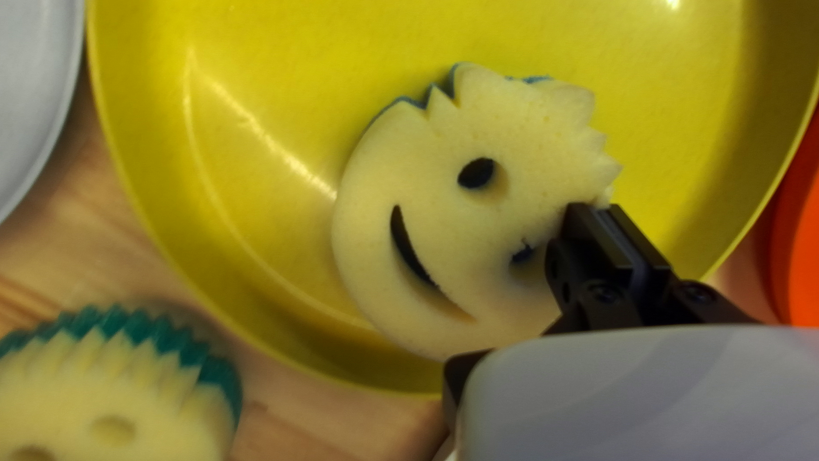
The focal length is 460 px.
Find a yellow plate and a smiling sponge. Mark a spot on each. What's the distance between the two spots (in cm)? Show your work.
Yellow plate: at (243, 85), depth ≈ 16.5 cm
Smiling sponge: at (473, 160), depth ≈ 16.3 cm
Offset across the image ≈ 8.8 cm
Depth offset = 16.5 - 16.3 = 0.2 cm
Total distance = √(offset across the image² + depth offset²) = √(8.8² + 0.2²) = 8.8 cm
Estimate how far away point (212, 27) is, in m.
0.16
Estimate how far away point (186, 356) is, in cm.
19.0
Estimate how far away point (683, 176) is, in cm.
19.9
